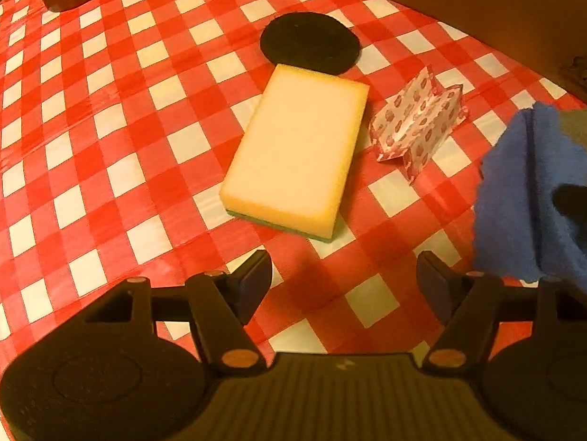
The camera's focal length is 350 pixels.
**Question:** The blue towel at pixel [522, 239] lands on which side, left or right, if the image is flipped top-to-bottom?
**Answer:** right

**Question:** Taking x to grow rightward, would the offset dx = x_centre - x_object for the red checked cloth at pixel [116, 108] be positive or negative?
**Answer:** positive

